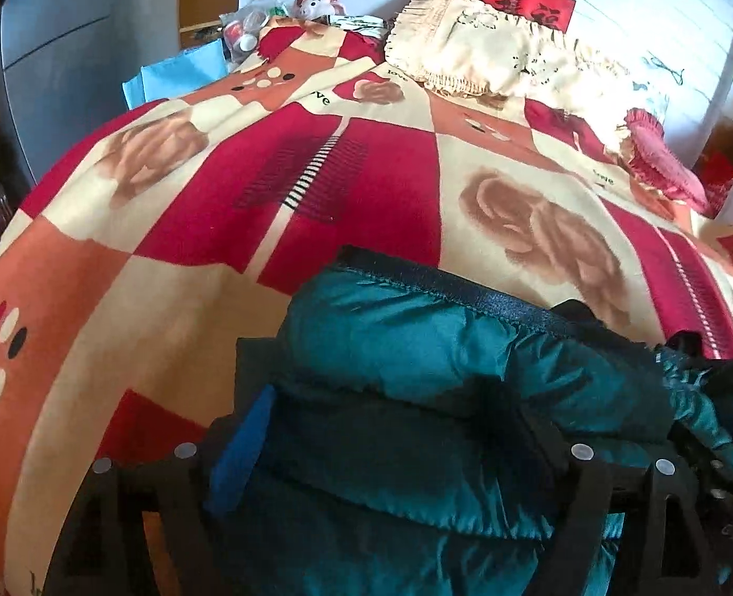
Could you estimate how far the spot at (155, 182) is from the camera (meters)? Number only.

0.286

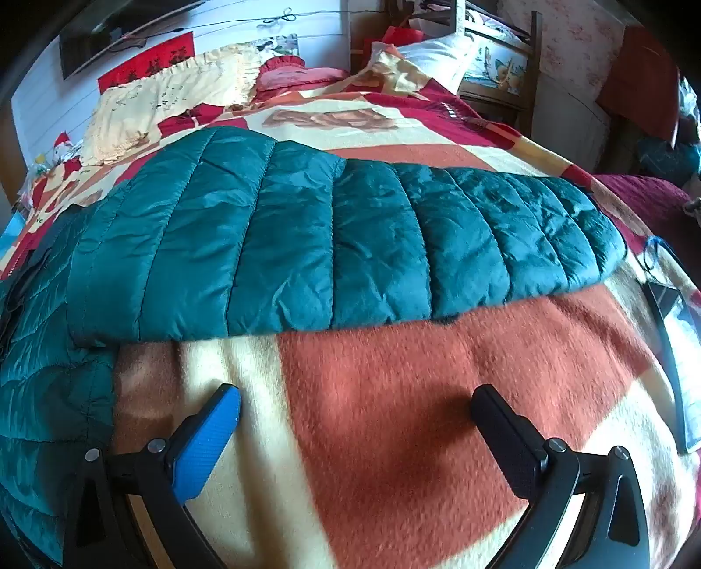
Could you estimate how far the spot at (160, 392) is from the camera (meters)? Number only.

0.108

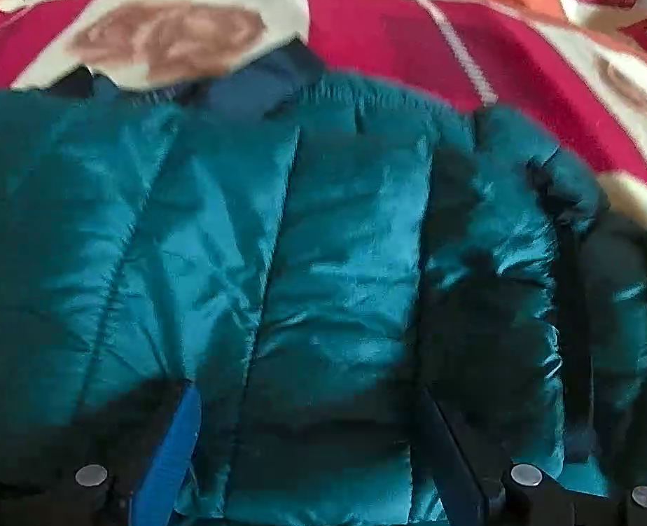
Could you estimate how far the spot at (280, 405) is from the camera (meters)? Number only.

0.112

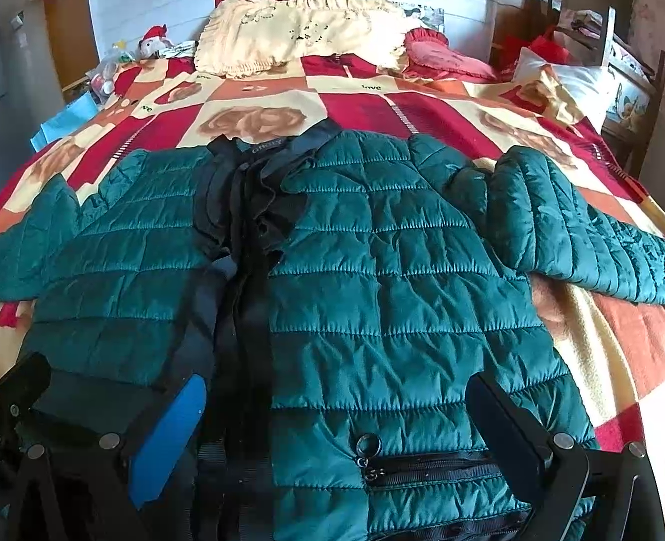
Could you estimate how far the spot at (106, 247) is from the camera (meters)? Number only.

0.234

